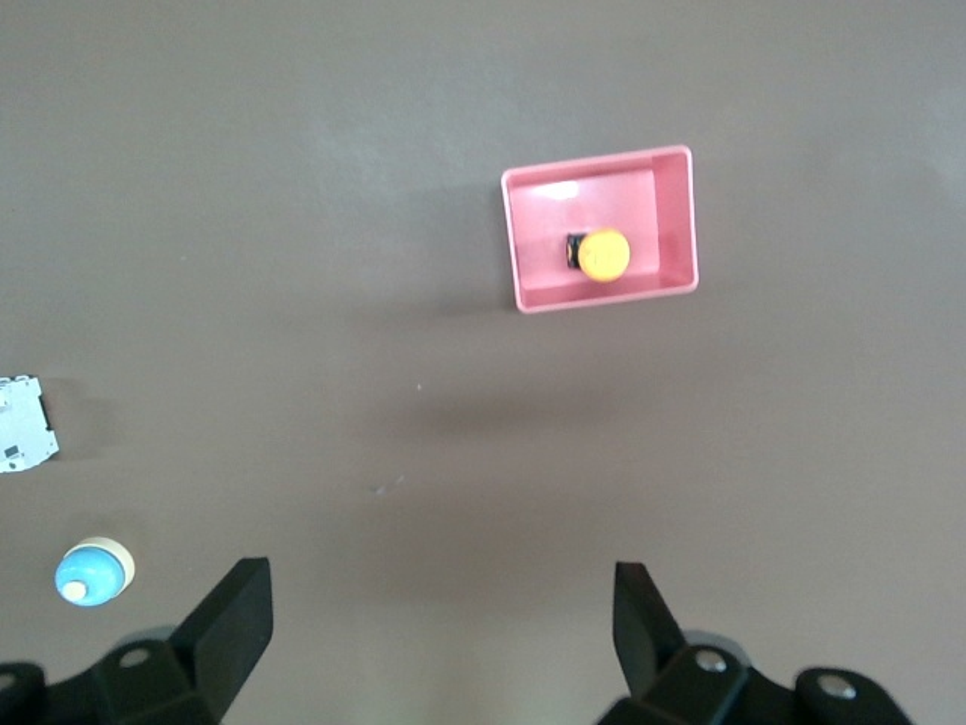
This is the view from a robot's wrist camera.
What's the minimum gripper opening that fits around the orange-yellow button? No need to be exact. 40 millimeters
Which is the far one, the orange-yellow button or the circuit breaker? the circuit breaker
